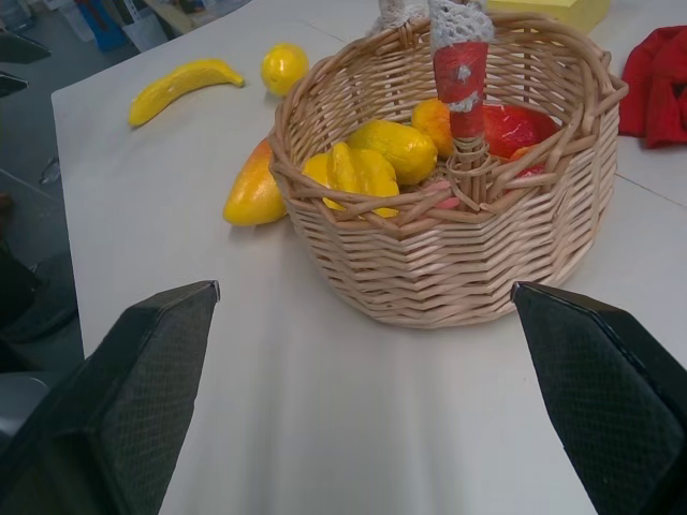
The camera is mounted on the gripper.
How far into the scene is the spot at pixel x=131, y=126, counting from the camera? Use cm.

54.1

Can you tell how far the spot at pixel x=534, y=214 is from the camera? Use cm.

18.3

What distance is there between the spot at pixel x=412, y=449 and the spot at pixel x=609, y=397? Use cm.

16.2

